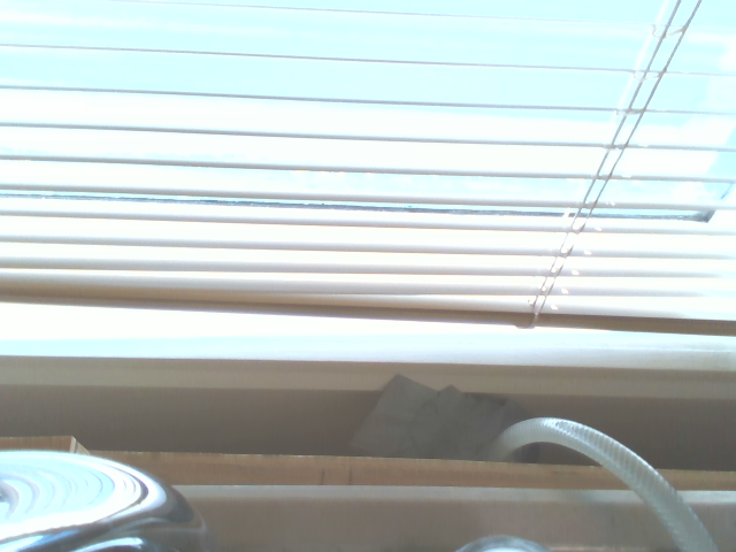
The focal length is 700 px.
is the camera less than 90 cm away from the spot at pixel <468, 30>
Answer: Yep
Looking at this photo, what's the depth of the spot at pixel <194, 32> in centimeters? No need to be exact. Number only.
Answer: 40
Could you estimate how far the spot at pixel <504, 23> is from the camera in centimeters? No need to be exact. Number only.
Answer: 40
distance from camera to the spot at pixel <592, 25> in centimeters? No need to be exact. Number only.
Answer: 40
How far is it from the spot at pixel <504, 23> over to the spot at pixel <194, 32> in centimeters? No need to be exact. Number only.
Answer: 18
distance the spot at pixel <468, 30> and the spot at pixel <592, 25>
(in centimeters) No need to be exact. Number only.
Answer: 7
